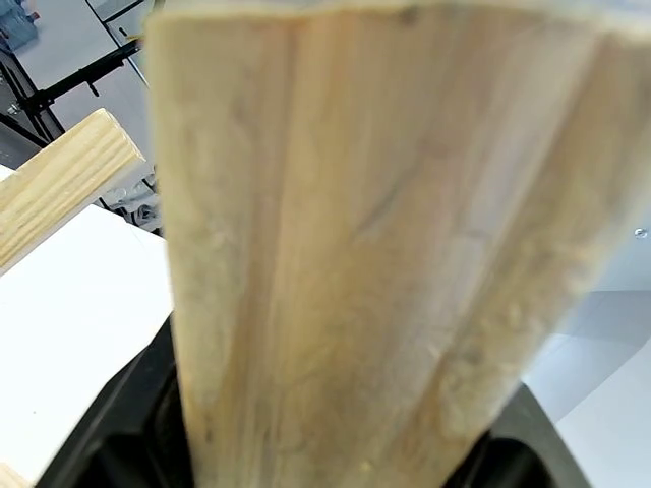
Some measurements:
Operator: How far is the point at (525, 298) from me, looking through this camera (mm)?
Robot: roughly 51 mm
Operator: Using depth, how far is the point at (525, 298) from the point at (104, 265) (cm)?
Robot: roughly 68 cm
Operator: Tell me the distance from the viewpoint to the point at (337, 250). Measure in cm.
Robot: roughly 5 cm
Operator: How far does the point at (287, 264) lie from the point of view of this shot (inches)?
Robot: roughly 2 in
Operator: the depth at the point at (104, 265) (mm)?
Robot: roughly 570 mm
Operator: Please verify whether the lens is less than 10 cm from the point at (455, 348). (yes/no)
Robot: yes
